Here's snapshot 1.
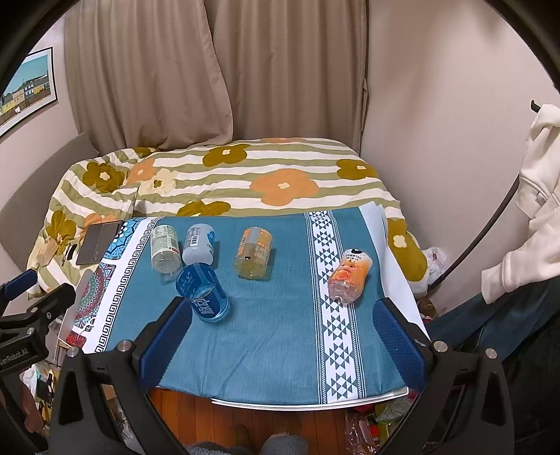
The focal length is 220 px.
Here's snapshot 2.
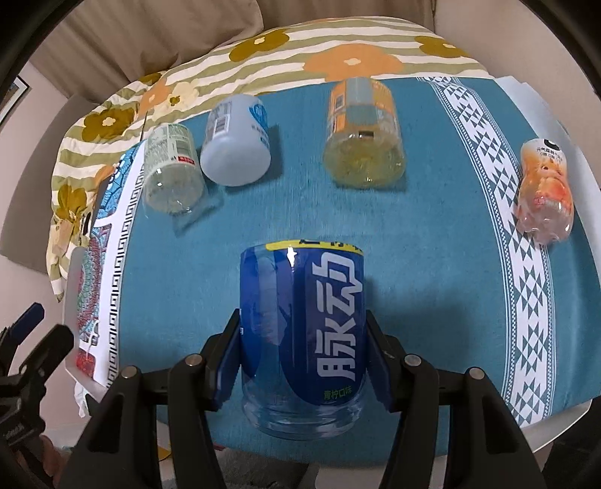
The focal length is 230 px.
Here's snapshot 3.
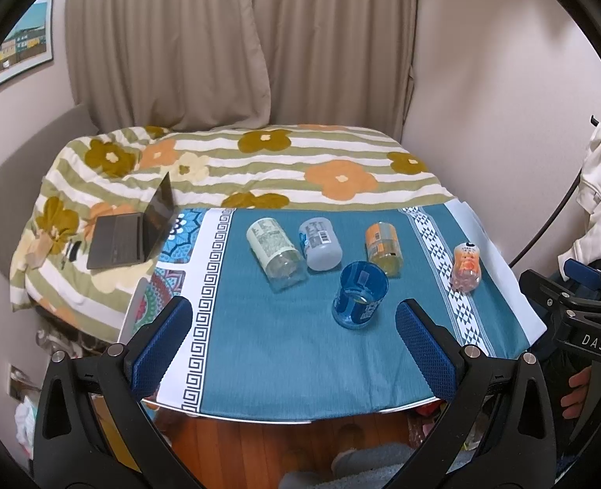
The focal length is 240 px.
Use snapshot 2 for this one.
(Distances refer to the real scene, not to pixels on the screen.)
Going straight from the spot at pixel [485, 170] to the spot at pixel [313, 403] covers 9.1 inches.
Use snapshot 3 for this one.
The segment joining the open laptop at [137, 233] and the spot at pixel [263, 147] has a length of 26.7 inches.
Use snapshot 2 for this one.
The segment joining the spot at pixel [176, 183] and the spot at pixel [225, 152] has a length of 2.3 inches.
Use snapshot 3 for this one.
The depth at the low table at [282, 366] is 11.8 inches.
